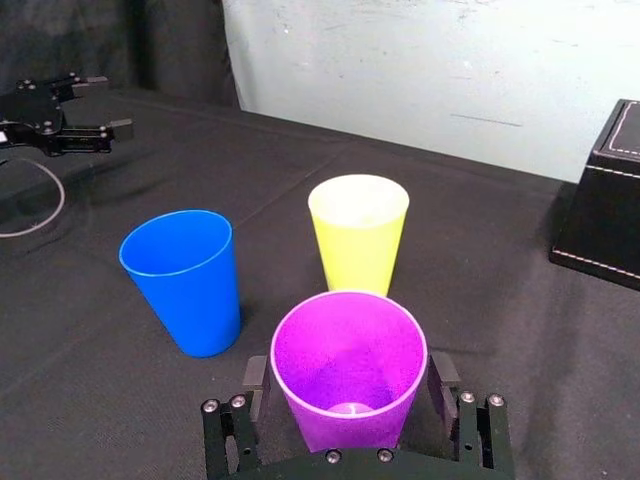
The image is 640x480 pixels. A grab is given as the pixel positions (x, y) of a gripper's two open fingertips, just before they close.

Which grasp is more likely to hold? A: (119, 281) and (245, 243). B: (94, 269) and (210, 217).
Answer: A

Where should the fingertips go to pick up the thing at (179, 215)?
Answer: [[117, 302], [254, 256]]

